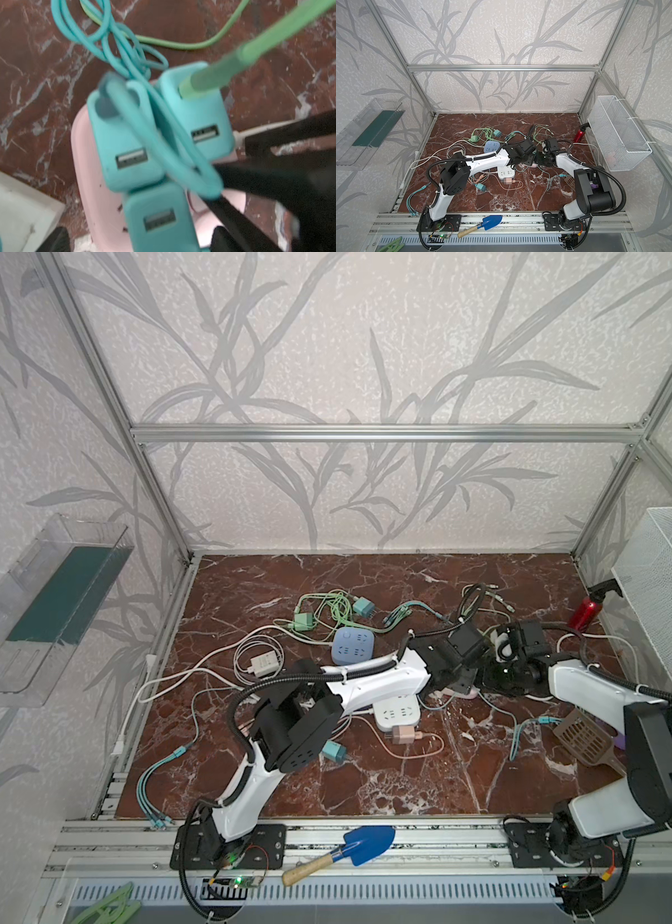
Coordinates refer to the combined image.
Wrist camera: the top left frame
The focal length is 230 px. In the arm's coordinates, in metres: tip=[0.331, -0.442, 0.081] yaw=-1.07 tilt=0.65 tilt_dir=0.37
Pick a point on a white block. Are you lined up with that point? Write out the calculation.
White block: at (13, 206)
Where the gripper would land, going straight down: (138, 242)
Gap right in the image ≈ -0.066 m
Gap up in the image ≈ 0.006 m
Image right, in the arm's axes = (cos(yaw), sin(yaw)) = (cos(-1.07), sin(-1.07)) = (0.480, -0.877)
Image up, in the arm's axes = (-sin(yaw), cos(yaw)) = (0.877, 0.480)
Move = gap right * image right + gap up * image up = -0.066 * (0.480, -0.877) + 0.006 * (0.877, 0.480) = (-0.026, 0.061) m
Goal = tip + move = (0.331, -0.442) + (-0.026, 0.061) = (0.305, -0.381) m
Length of the move = sqrt((-0.026)^2 + 0.061^2) = 0.066 m
Lined up (within 0.02 m)? 0.066 >= 0.02, so no
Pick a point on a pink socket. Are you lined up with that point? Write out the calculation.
Pink socket: at (95, 225)
Where the gripper would land, going straight down: (138, 242)
Gap right in the image ≈ -0.021 m
Gap up in the image ≈ -0.005 m, after correcting for the viewing angle (in raw pixels, the point is above the landing spot)
Image right, in the arm's axes = (cos(yaw), sin(yaw)) = (cos(-1.07), sin(-1.07)) = (0.480, -0.877)
Image up, in the arm's axes = (-sin(yaw), cos(yaw)) = (0.877, 0.480)
Move = gap right * image right + gap up * image up = -0.021 * (0.480, -0.877) + (-0.005) * (0.877, 0.480) = (-0.014, 0.016) m
Goal = tip + move = (0.331, -0.442) + (-0.014, 0.016) = (0.317, -0.426) m
Length of the move = sqrt((-0.014)^2 + 0.016^2) = 0.021 m
Lined up (within 0.02 m)? 0.021 >= 0.02, so no
